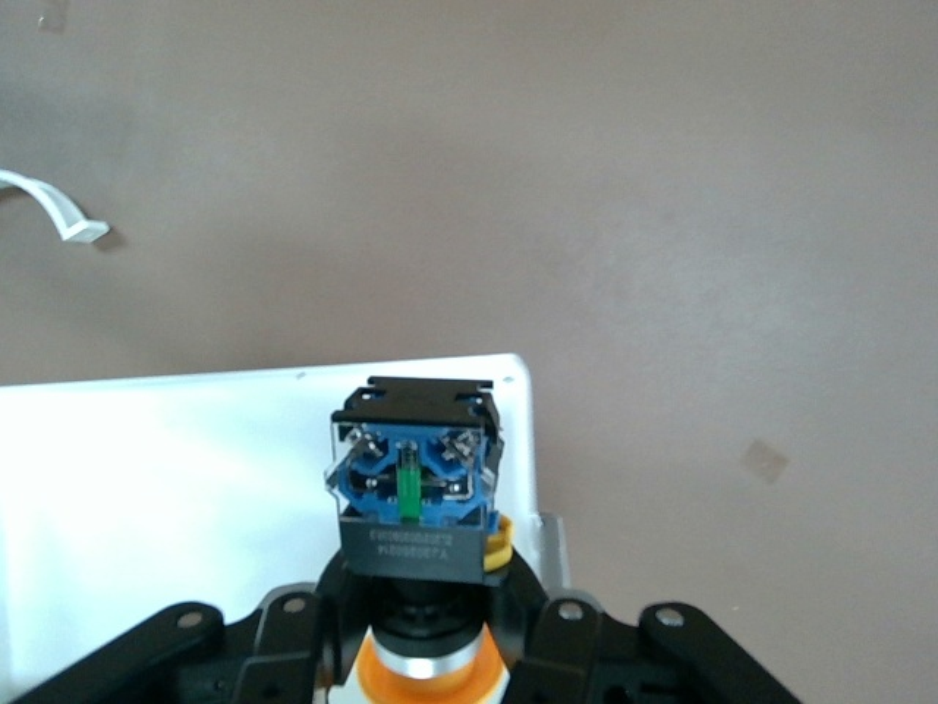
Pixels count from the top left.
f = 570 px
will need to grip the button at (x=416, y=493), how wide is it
Roughly 3.7 centimeters
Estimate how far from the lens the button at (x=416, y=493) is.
Roughly 12.0 centimeters
